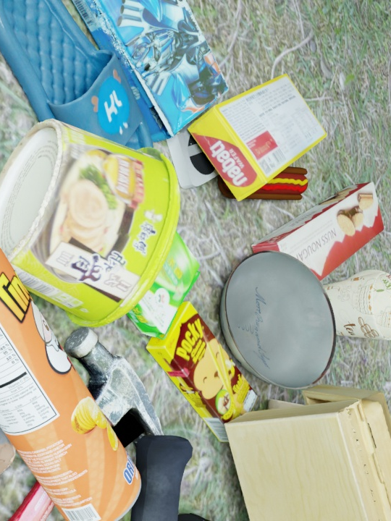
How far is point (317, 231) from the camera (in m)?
0.83
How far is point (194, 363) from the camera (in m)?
0.65
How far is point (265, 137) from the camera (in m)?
0.71
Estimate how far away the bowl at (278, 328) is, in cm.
71.0
